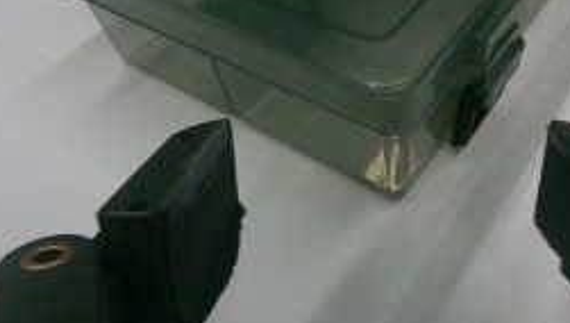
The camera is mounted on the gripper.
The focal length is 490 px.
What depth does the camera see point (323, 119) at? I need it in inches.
Roughly 5.3 in from the viewpoint.
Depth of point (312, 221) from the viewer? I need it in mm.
About 143 mm from the camera.
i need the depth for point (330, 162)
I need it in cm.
Maybe 14.9 cm.
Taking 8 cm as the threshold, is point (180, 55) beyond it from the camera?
yes
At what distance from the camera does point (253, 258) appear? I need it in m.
Roughly 0.139 m.
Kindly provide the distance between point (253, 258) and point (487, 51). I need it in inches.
Straight line: 3.3 in.
